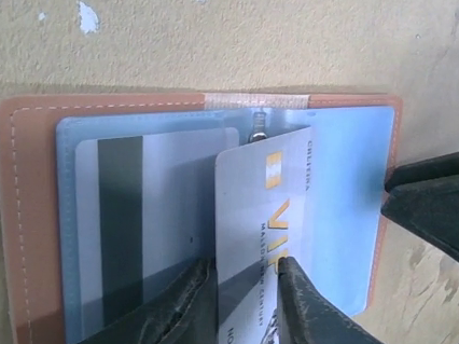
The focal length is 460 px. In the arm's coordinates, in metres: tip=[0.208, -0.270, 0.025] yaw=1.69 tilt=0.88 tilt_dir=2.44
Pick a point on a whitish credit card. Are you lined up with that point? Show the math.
Whitish credit card: pixel (265, 196)
Where the gripper would land if lowered straight down: (245, 267)
Error right in the picture: about 0.011 m
Error up in the picture: about 0.022 m
Picture right, in the arm's axes = (cos(yaw), sin(yaw)) = (cos(1.69), sin(1.69)) = (-0.119, 0.993)
Picture up, in the arm's axes = (-sin(yaw), cos(yaw)) = (-0.993, -0.119)
Move = error right * picture right + error up * picture up = 0.011 * (-0.119, 0.993) + 0.022 * (-0.993, -0.119) = (-0.023, 0.008) m
Goal = tip + move = (0.208, -0.270) + (-0.023, 0.008) = (0.185, -0.262) m
Distance to move = sqrt((-0.023)^2 + 0.008^2) = 0.024 m
Lined up (within 0.02 m)? 0.024 >= 0.02, so no
